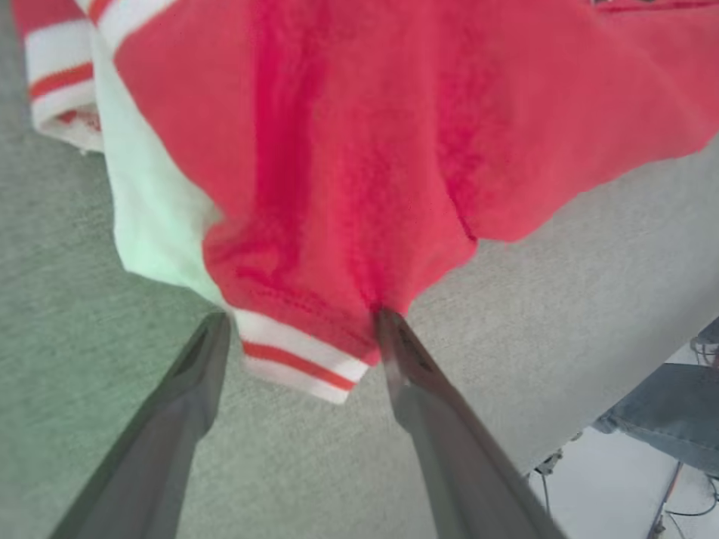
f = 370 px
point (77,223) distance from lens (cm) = 10
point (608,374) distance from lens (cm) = 25
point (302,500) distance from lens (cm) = 15
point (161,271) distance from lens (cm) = 10
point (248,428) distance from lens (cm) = 13
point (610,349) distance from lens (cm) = 24
